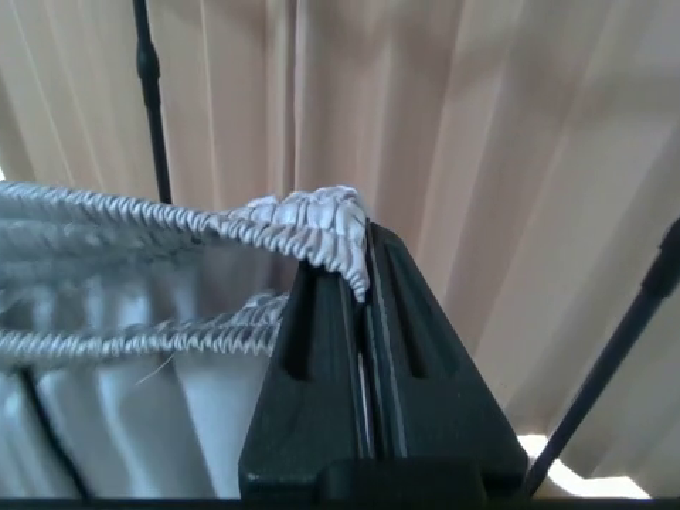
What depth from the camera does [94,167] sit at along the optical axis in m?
1.317

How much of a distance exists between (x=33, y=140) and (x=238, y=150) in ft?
2.751

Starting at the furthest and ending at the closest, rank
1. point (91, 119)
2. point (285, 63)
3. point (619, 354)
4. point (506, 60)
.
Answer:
point (91, 119) → point (285, 63) → point (506, 60) → point (619, 354)

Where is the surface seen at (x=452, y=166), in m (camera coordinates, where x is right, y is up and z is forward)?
(0.194, 0.153, 0.803)

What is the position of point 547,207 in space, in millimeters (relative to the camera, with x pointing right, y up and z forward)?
(345, 79, 777)

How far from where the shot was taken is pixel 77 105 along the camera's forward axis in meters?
1.191

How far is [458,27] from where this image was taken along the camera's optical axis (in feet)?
2.270

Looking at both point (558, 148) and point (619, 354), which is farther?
point (558, 148)

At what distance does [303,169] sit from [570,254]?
528mm

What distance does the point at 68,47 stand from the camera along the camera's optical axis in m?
1.089

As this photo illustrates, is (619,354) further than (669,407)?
No

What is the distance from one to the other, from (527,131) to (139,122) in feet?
3.013

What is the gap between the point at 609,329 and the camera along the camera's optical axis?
2.771ft

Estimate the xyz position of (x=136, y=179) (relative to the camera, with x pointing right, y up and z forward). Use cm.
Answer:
(-58.1, 21.7, 128.5)

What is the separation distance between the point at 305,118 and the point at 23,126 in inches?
41.73

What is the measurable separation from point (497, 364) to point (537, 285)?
9.34 inches

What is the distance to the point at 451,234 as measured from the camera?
0.874 metres

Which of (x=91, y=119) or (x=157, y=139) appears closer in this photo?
(x=157, y=139)

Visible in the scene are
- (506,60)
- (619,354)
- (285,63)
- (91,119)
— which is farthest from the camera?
(91,119)

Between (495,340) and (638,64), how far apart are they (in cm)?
56.7

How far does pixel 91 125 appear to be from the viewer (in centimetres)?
121.6

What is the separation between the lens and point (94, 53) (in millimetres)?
1078

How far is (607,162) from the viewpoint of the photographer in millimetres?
691
